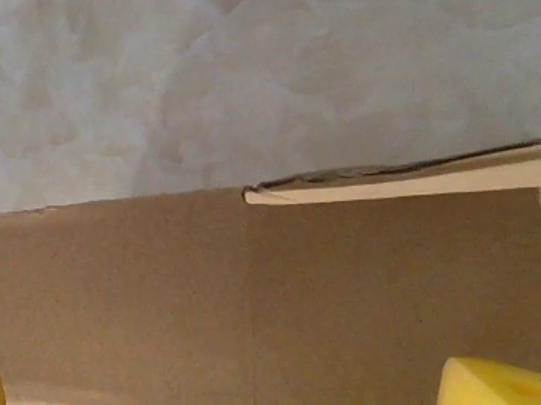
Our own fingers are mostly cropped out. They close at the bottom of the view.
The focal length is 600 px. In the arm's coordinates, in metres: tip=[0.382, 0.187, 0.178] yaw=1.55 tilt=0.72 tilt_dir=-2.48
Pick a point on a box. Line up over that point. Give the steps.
Box: pixel (283, 316)
Where the gripper would land: (272, 360)
Error right in the picture ≈ 0.001 m
Error up in the picture ≈ 0.008 m
Picture right, in the arm's axes = (cos(yaw), sin(yaw)) = (cos(1.55), sin(1.55)) = (0.021, 1.000)
Picture up, in the arm's axes = (-sin(yaw), cos(yaw)) = (-1.000, 0.021)
Move = error right × picture right + error up × picture up = 0.001 × (0.021, 1.000) + 0.008 × (-1.000, 0.021) = (-0.008, 0.001) m
Target = tip + move = (0.382, 0.187) + (-0.008, 0.001) = (0.374, 0.188) m
Distance to move = √((-0.008)² + 0.001²) = 0.008 m
Lined up before the move (within 0.02 m)? 0.008 < 0.02, so yes
